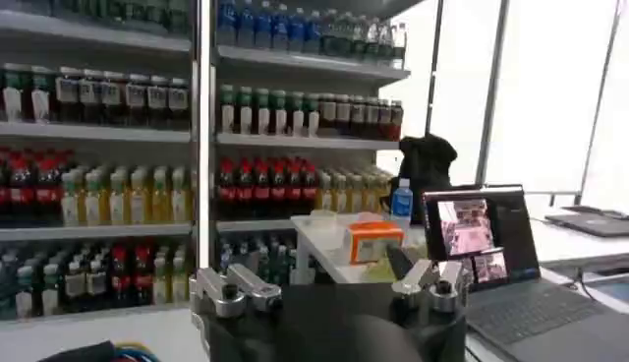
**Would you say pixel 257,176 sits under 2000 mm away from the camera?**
yes

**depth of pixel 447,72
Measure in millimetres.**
Estimated at 2294 mm.

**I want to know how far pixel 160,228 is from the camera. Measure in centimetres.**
Maybe 124.3 cm.

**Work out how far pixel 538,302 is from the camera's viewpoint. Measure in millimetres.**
Pixel 538,302 sits about 679 mm away.

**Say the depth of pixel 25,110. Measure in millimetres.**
I'd estimate 1108 mm.

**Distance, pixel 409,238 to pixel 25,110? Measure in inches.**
My estimate is 54.6 in.

